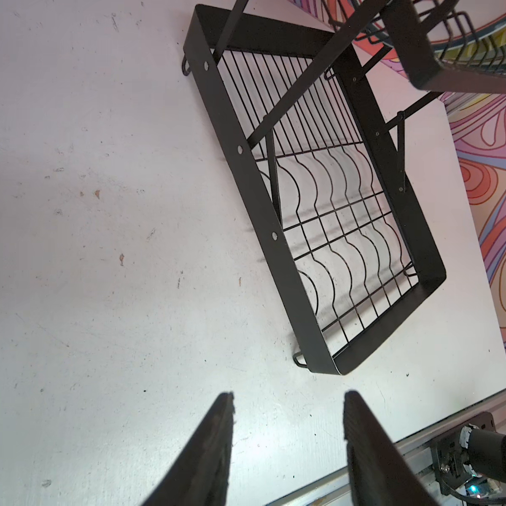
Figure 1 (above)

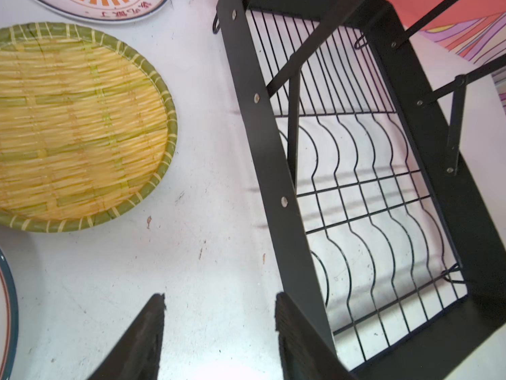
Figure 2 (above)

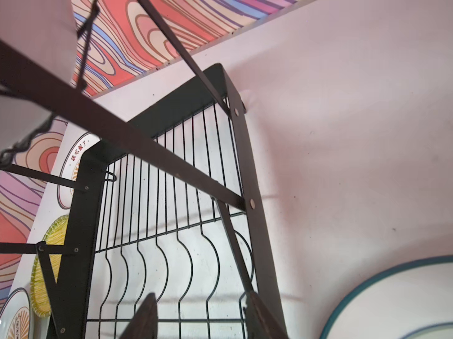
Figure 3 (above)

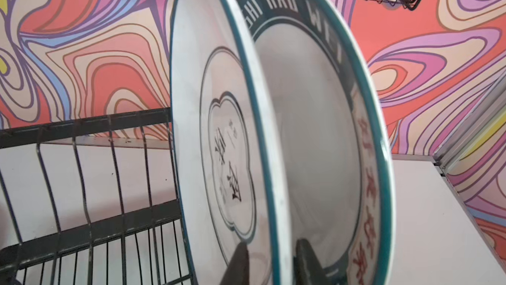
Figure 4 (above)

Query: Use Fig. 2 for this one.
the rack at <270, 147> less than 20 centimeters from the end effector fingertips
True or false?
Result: True
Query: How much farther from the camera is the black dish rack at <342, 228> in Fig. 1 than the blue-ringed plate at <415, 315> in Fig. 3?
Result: 29.2 centimeters
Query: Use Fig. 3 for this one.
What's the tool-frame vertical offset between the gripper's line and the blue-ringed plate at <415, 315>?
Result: Down 5.1 centimeters
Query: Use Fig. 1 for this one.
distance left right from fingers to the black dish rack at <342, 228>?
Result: Right 8.6 centimeters
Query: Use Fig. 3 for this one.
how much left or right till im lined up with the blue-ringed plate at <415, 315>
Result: Right 15.1 centimeters
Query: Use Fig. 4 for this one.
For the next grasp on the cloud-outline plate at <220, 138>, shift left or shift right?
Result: Left
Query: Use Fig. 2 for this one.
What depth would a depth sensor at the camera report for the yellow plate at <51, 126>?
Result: About 19.6 centimeters
